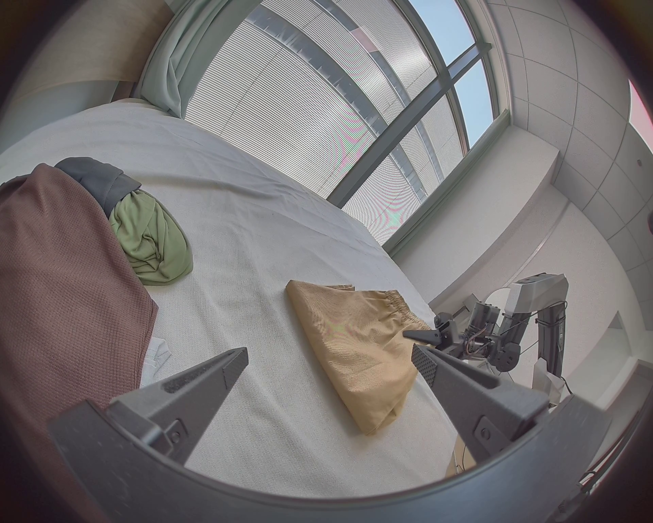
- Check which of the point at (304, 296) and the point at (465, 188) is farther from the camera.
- The point at (465, 188)
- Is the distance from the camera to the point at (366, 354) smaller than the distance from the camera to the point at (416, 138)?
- Yes
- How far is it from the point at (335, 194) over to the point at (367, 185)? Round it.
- ~0.3m
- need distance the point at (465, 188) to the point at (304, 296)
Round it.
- ~2.4m
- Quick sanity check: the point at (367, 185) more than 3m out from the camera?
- No
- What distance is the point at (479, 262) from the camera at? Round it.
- ~1.7m
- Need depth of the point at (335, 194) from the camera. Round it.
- ~1.5m
